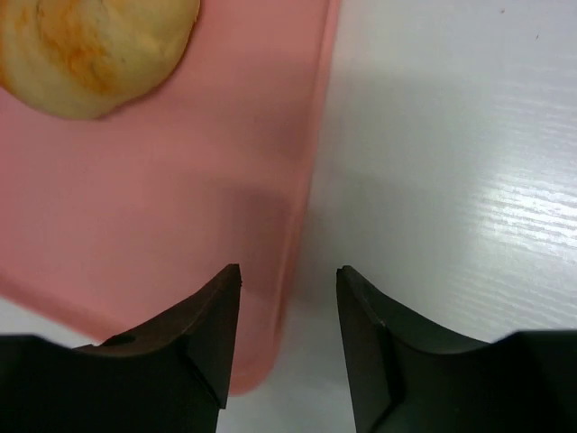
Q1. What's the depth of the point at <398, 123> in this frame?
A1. about 5.4 in

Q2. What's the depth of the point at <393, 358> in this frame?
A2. about 2.6 in

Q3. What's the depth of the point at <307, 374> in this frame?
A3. about 6.4 in

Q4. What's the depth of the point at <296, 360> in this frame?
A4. about 6.5 in

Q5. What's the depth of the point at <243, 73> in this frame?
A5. about 6.2 in

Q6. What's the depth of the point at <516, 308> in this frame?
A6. about 5.1 in

